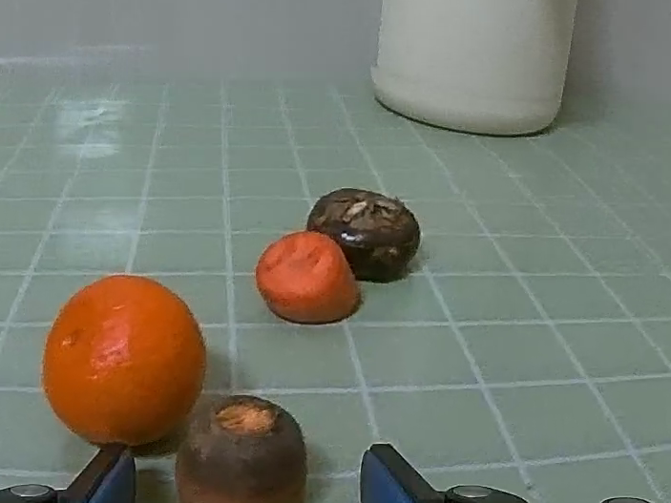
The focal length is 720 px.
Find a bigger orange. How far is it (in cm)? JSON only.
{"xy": [124, 360], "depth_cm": 15.9}
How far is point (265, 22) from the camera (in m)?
0.492
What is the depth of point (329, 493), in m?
0.165
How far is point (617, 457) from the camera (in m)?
0.173
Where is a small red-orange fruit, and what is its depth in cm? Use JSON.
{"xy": [305, 276], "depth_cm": 22.0}
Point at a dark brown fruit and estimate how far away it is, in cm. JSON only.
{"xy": [366, 233], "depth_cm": 24.5}
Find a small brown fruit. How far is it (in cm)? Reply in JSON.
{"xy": [241, 467], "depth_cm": 14.4}
